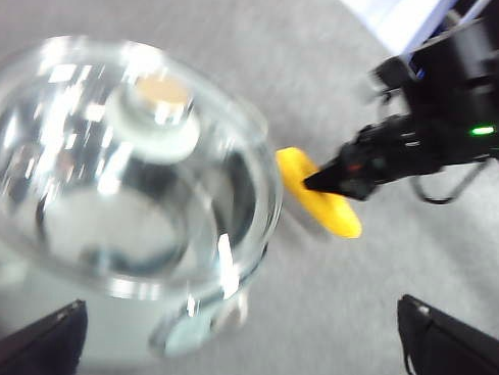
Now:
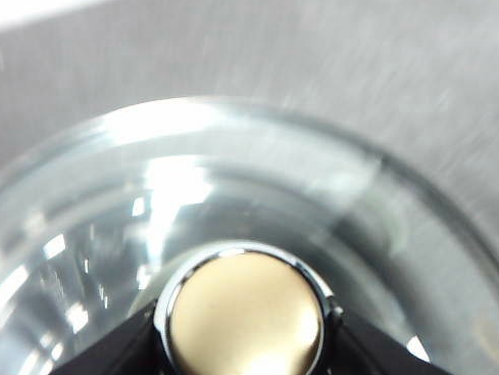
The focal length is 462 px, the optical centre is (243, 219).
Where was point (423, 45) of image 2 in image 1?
[316, 74]
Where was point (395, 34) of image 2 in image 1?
[298, 62]
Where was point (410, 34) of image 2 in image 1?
[309, 65]
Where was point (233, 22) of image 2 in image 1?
[184, 18]
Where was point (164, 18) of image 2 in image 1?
out of view
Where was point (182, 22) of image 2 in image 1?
[146, 6]
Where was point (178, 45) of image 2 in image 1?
[140, 20]
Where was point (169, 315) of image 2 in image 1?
moved
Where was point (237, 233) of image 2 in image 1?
hidden
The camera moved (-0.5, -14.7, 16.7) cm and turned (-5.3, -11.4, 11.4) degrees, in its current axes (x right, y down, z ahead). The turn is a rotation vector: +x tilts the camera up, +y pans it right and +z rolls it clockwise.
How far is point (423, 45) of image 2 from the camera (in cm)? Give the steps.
Same point in image 1: (316, 74)
Lens distortion: small
Corrected for the turn = (316, 74) rotated by (5.3, 11.4, -11.4) degrees = (381, -5)
Disparity in y = -5 − 45 = -50 px
Pixels from centre = -5 − 219 = -224 px
Depth = (focal length × move down − pixels from centre × move ahead) ÷ disparity = (462 × (-14.7) − (-224) × 16.7) ÷ (-50) = (-6791.4 − (-3740.8)) ÷ (-50) = -3050.6 ÷ (-50) = 61.0 cm
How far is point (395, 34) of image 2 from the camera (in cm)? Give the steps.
Same point in image 1: (298, 62)
Lens distortion: small
Corrected for the turn = (298, 62) rotated by (5.3, 11.4, -11.4) degrees = (358, -13)
Disparity in y = -13 − 34 = -47 px
Pixels from centre = -13 − 219 = -232 px
Depth = (focal length × move down − pixels from centre × move ahead) ÷ disparity = (462 × (-14.7) − (-232) × 16.7) ÷ (-47) = (-6791.4 − (-3874.4)) ÷ (-47) = -2917 ÷ (-47) = 62.1 cm
